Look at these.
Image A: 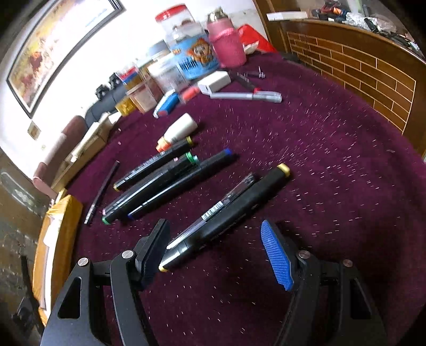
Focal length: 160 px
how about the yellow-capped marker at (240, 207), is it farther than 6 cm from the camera Yes
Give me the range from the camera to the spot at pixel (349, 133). Roughly 13 cm.
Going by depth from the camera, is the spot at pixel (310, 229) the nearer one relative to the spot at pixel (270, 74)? Yes
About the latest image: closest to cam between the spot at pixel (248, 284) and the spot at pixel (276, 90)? The nearer one is the spot at pixel (248, 284).
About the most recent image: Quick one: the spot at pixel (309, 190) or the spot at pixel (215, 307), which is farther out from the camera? The spot at pixel (309, 190) sits farther back.
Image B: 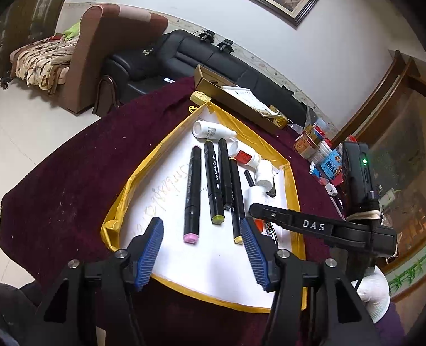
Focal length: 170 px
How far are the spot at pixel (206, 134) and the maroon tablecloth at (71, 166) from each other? Just about 21 cm.
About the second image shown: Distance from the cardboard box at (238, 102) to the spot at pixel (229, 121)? That's roughly 15 cm.
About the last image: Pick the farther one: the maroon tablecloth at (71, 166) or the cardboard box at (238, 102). Farther: the cardboard box
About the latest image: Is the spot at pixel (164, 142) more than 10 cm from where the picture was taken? Yes
